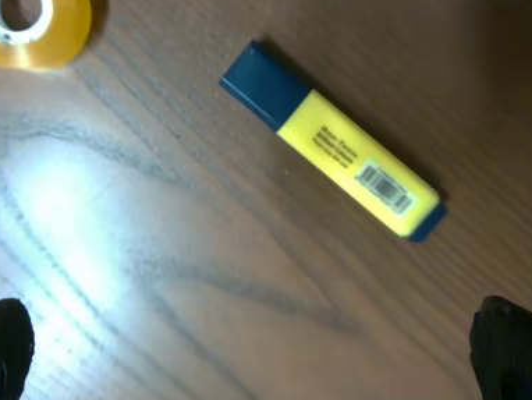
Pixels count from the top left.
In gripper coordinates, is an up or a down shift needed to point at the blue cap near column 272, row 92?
Up

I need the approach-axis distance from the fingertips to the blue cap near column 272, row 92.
116 mm

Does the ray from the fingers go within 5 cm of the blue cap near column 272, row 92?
Yep

